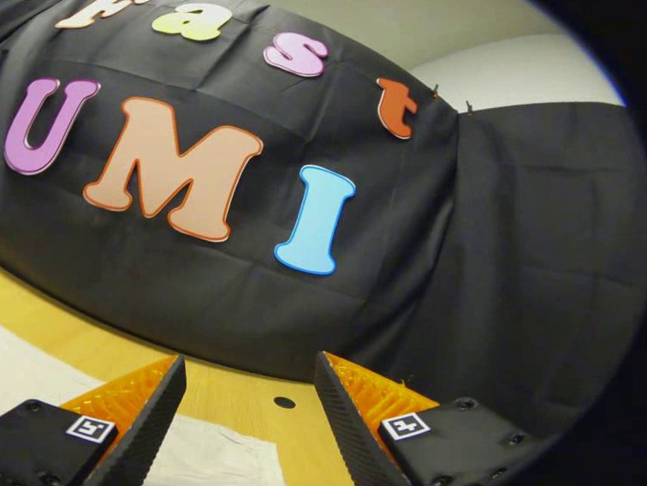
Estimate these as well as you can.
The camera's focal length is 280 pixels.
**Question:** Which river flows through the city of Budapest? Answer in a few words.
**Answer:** The Danube

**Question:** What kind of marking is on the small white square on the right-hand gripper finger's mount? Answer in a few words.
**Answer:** A black-and-white square marker pattern

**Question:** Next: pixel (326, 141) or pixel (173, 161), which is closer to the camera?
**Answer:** Pixel (173, 161)

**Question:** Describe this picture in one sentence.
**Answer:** A gripper with two dark, orange-backed fingers points over a wooden surface toward a black cloth backdrop decorated with large colourful letters.

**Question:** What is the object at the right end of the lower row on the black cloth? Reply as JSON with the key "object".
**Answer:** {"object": "blue letter I"}

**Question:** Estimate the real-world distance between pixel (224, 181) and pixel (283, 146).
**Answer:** 17.3 centimetres

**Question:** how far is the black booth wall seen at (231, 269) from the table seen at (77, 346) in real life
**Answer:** 41.5 centimetres

